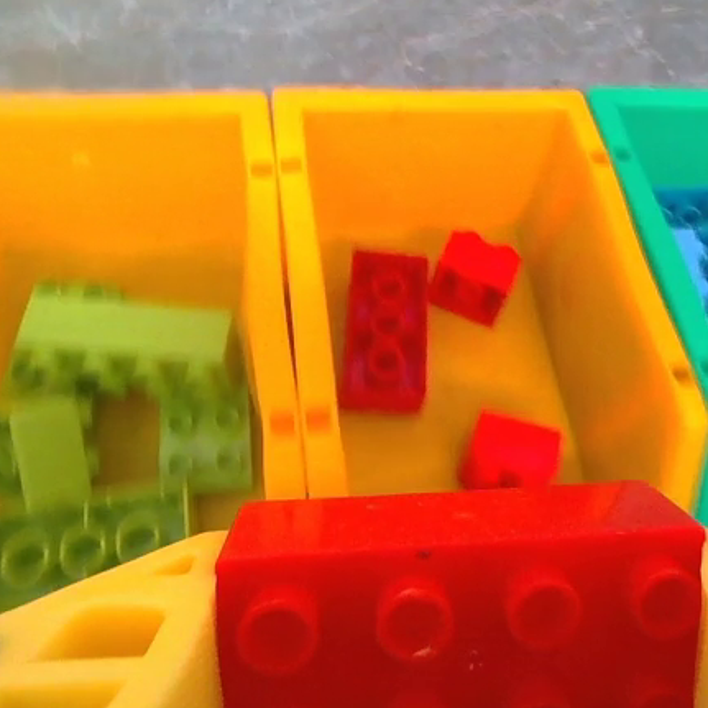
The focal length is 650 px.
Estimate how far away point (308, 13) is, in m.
0.36
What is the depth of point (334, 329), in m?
0.27
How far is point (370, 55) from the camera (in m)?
0.35
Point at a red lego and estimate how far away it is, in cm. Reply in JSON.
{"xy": [533, 606], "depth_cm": 7.3}
